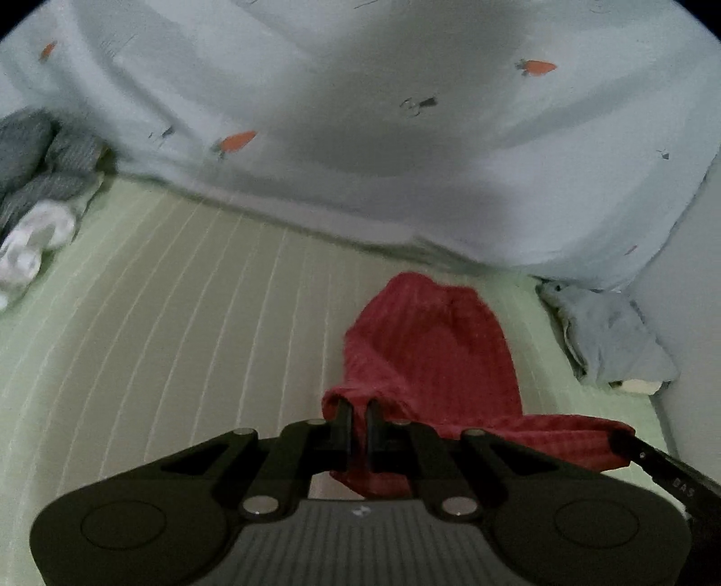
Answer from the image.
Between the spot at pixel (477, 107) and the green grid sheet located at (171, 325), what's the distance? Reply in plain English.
Straight-line distance, the spot at pixel (477, 107) to the green grid sheet located at (171, 325): 50.4 centimeters.

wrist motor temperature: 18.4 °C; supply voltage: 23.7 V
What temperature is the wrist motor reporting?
The wrist motor is reporting 18.4 °C.

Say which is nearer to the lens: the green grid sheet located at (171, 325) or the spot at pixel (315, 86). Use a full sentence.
Of the green grid sheet located at (171, 325) and the spot at pixel (315, 86), the shallower in depth is the green grid sheet located at (171, 325).

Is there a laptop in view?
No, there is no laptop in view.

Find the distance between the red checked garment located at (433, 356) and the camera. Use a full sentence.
The distance from the camera to the red checked garment located at (433, 356) is 37.9 centimeters.

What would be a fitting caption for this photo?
Robot gripper over crumpled fabric

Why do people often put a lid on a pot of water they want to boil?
A lid traps heat, so the water boils sooner.

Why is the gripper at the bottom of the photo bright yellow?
The gripper isn't yellow; it is black.

